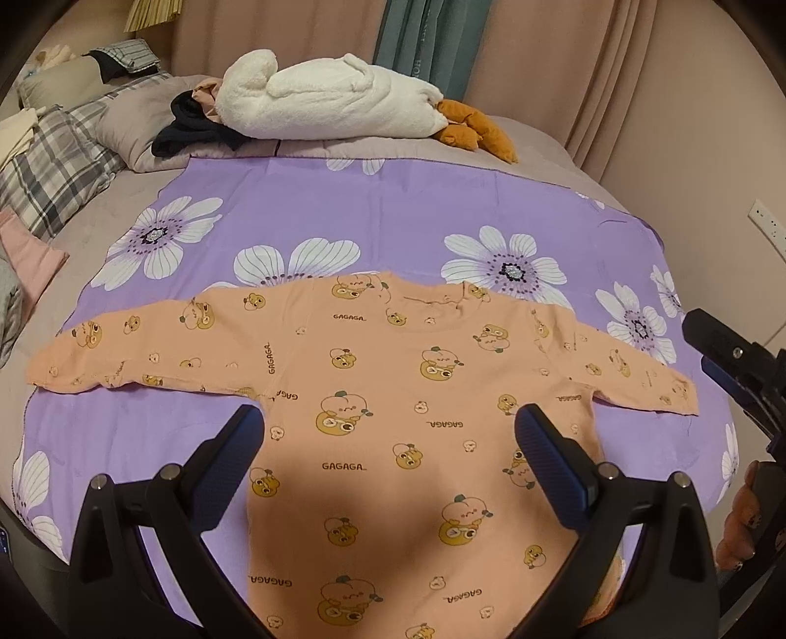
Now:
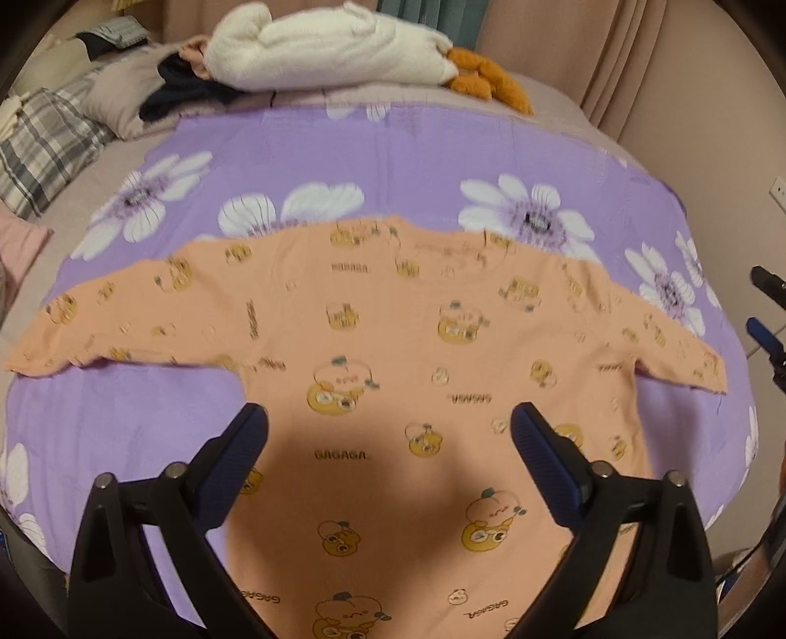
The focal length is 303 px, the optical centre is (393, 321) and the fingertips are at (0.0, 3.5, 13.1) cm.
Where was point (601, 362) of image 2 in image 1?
[561, 394]
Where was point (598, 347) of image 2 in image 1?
[560, 381]
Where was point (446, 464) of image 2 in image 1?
[426, 475]
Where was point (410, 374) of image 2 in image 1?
[397, 405]
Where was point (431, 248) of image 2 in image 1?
[416, 300]
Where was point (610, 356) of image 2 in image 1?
[570, 389]
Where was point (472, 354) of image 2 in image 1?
[448, 389]
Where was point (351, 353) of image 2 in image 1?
[350, 388]
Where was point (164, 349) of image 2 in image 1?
[192, 379]
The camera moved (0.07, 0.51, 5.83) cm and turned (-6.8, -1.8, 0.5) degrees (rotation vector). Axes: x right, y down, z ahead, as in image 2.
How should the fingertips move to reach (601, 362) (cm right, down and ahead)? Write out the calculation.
In image 1: (561, 394)
Lens distortion: too large to triangulate
Estimated depth ~ 23.9 cm
Right of the camera ~ 19.9 cm
Down from the camera ~ 3.9 cm
Offset = (right, down, depth) - fingertips = (19.9, 3.9, 23.9) - (0.0, 3.5, 13.1) = (19.9, 0.4, 10.8) cm
Is that point where the fingertips would close? no
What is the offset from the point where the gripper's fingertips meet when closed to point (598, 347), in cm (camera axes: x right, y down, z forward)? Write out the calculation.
In image 1: (560, 381)
Lens distortion: too large to triangulate
Estimated depth ~ 25.2 cm
Right of the camera ~ 20.5 cm
Down from the camera ~ 2.5 cm
Offset = (right, down, depth) - fingertips = (20.5, 2.5, 25.2) - (0.0, 3.5, 13.1) = (20.5, -1.0, 12.1) cm
Is that point where the fingertips would close? no
